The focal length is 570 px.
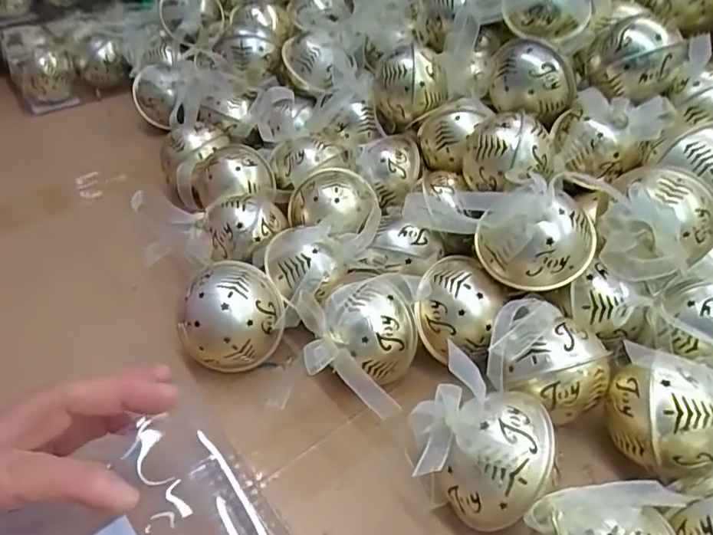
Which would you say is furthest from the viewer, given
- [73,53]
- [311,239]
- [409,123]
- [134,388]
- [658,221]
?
[73,53]

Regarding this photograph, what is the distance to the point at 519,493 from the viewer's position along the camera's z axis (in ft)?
0.75

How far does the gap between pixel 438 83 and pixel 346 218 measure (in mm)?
127

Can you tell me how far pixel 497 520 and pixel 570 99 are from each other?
10.57 inches

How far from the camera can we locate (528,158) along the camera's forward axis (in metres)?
0.33

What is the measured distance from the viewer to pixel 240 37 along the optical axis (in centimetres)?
44.9

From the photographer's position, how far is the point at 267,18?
0.49m

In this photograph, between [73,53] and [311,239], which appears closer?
[311,239]

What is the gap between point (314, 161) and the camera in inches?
15.97

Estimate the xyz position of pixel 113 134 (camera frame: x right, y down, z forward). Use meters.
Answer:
(-0.241, -0.132, 0.561)

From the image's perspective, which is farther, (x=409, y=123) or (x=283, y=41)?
(x=283, y=41)

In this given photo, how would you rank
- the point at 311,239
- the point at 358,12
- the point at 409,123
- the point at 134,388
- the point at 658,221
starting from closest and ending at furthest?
1. the point at 134,388
2. the point at 658,221
3. the point at 311,239
4. the point at 409,123
5. the point at 358,12

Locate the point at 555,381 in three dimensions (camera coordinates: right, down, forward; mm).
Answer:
(93, 53, 264)

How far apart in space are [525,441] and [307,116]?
308 millimetres

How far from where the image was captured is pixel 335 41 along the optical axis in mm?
464

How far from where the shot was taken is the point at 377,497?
0.27m

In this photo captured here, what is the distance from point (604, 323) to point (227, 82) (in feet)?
1.09

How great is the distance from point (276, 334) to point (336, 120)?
0.19 metres

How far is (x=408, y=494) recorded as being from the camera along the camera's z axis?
0.27m

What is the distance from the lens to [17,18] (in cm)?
59.5

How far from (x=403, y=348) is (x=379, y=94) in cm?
21.0

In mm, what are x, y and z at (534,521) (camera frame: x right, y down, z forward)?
(70, 100, 222)

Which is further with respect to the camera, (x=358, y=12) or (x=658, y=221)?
(x=358, y=12)
